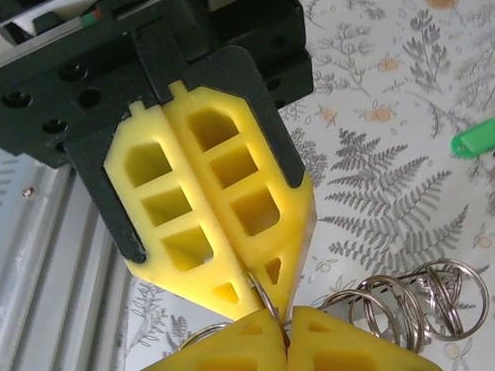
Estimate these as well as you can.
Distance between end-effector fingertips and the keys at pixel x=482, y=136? 25.5 cm
